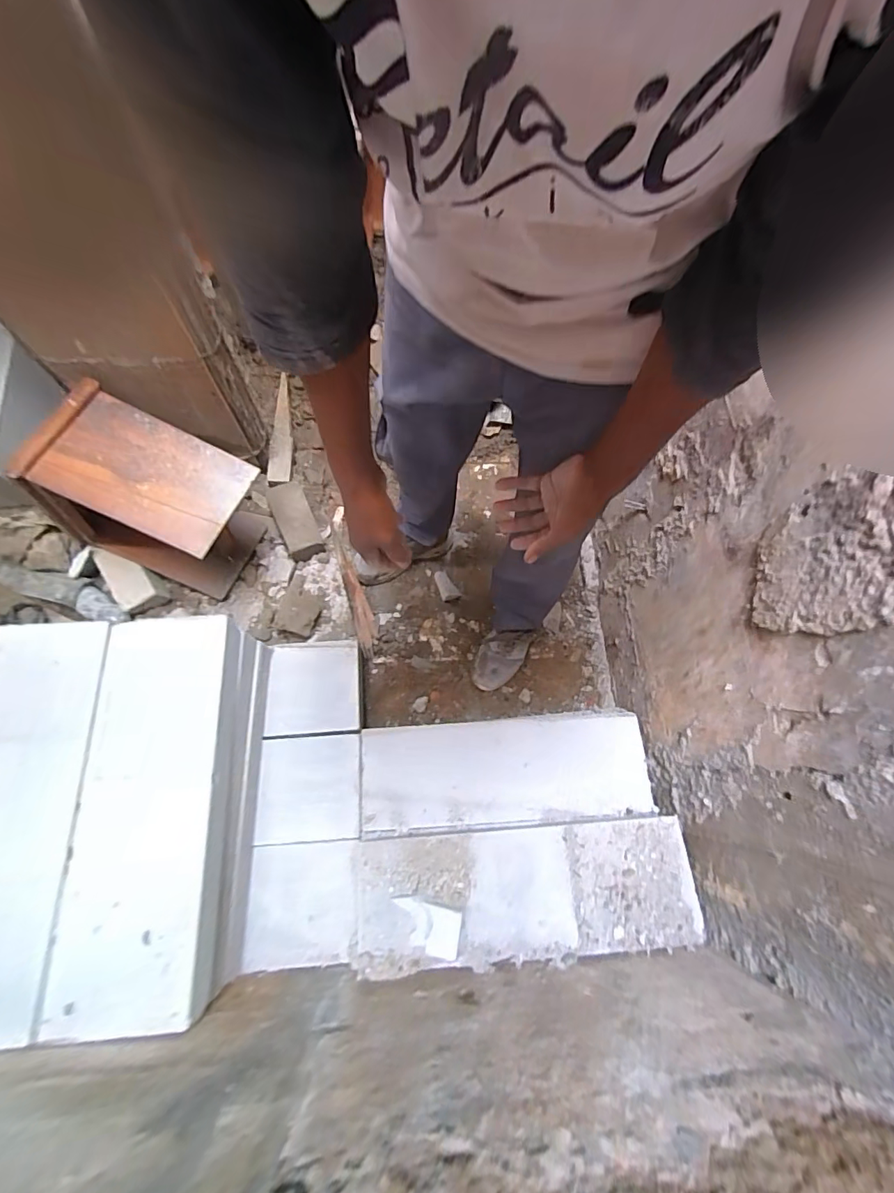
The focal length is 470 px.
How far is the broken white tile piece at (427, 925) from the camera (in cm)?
80.3
